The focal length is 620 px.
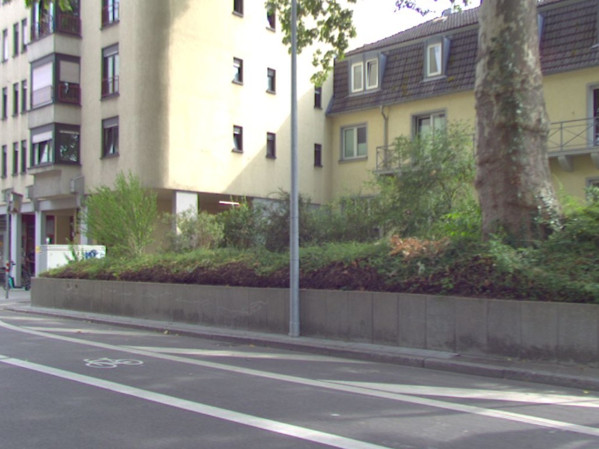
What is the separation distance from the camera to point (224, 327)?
41.0ft

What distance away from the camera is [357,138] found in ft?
93.7

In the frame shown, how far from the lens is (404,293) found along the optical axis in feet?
32.0

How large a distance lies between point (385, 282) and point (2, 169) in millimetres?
24311

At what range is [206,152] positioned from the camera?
908 inches

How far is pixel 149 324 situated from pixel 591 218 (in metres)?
9.08

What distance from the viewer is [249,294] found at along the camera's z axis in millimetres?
12047

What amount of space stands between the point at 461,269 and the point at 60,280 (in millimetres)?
11895

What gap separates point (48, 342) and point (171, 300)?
3.13m

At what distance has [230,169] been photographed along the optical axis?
78.4ft

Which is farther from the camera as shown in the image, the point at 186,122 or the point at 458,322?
the point at 186,122

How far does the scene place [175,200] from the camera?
862 inches

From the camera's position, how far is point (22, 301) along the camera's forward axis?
21.4 metres

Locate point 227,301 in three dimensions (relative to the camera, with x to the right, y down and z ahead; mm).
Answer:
(-1466, 1524, 12472)

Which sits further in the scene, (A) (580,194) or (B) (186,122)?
(B) (186,122)

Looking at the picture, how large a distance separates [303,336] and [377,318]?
1.59 meters

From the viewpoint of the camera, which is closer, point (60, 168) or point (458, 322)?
point (458, 322)

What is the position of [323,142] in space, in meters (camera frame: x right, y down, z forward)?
(1.10, -3.66, 28.67)

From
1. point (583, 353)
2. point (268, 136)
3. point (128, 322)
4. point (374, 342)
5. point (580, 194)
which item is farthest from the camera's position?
point (268, 136)

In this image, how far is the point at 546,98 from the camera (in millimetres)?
10311

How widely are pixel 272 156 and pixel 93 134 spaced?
7073 millimetres

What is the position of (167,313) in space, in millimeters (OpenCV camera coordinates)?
(-2948, 1936, 13754)

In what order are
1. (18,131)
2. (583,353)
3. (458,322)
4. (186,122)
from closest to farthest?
(583,353), (458,322), (186,122), (18,131)
